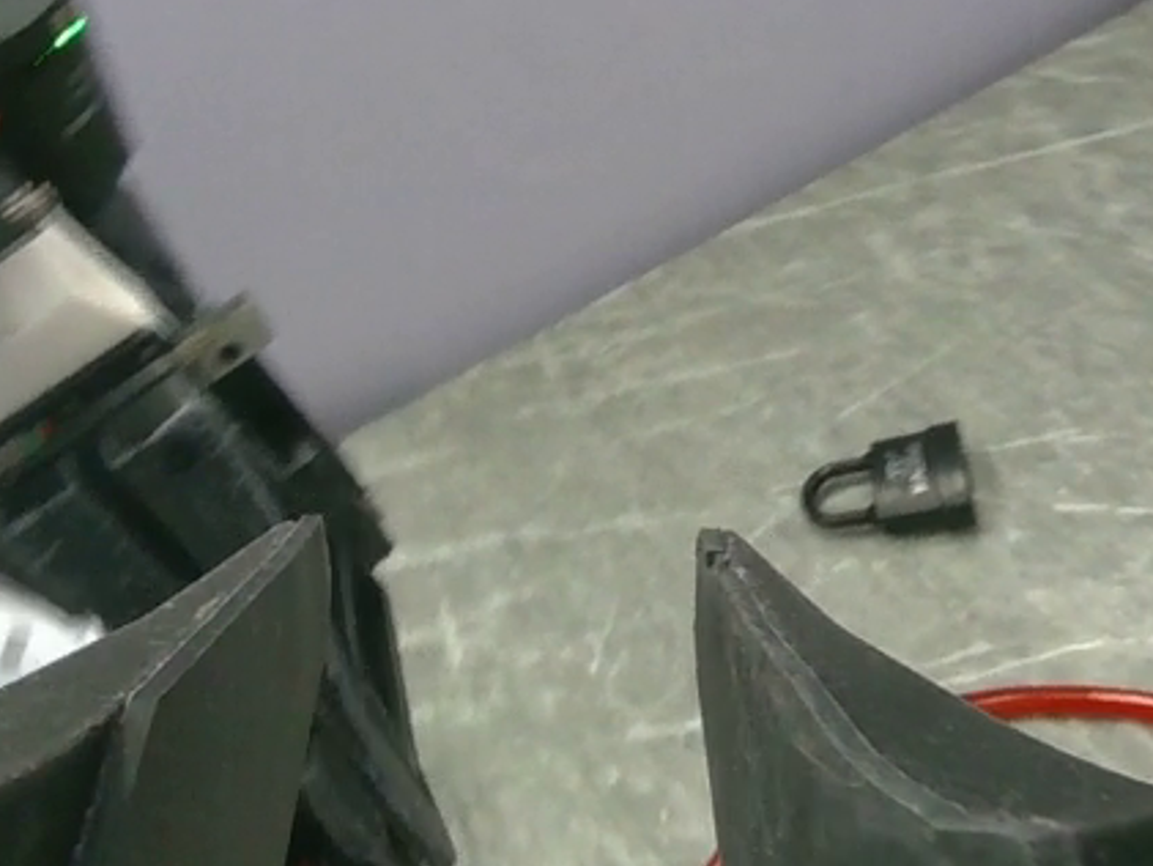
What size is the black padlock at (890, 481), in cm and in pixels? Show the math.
Real span ≈ 8.8 cm
Edge pixels: (804, 490), (968, 474)
Span in the image = sqrt((968 - 804)^2 + (490 - 474)^2) = 165 px
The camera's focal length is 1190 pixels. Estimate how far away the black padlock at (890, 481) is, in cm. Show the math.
Distance = focal length * real span / span in the image = 1190 * 8.8 / 165 = 63.5 cm
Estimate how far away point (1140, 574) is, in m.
0.56
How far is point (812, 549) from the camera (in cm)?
63.8
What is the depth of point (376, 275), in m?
0.78
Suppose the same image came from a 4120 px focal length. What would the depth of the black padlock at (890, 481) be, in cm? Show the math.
Distance = focal length * real span / span in the image = 4120 * 8.8 / 165 = 219.7 cm
